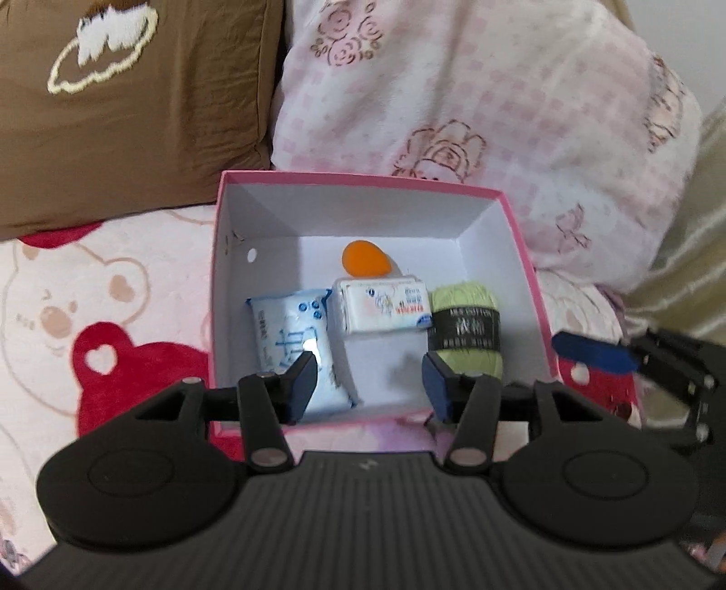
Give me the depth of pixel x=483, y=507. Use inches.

approx. 1.8 in

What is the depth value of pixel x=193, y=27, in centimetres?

approx. 21.7 cm

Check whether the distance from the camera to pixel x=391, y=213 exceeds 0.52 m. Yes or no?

no

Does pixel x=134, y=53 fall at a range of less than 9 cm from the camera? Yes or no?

no

